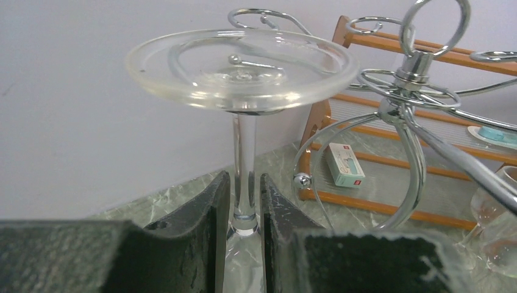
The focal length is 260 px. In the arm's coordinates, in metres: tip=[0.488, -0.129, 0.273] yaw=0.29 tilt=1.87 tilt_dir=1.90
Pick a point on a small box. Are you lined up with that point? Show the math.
Small box: pixel (347, 172)
Going straight down, the gripper lands: below the picture
Gap right in the picture ≈ 0.210 m
Gap up in the picture ≈ 0.293 m
Picture right, in the arm's axes = (cos(yaw), sin(yaw)) = (cos(0.29), sin(0.29)) = (0.958, 0.286)
Picture up, in the arm's axes = (-sin(yaw), cos(yaw)) = (-0.286, 0.958)
Move = gap right × picture right + gap up × picture up = 0.210 × (0.958, 0.286) + 0.293 × (-0.286, 0.958) = (0.117, 0.341) m
Goal = tip + move = (0.488, -0.129) + (0.117, 0.341) = (0.605, 0.212) m
Length of the move = √(0.117² + 0.341²) = 0.361 m
Lined up (within 0.02 m)? 0.361 ≥ 0.02, so no
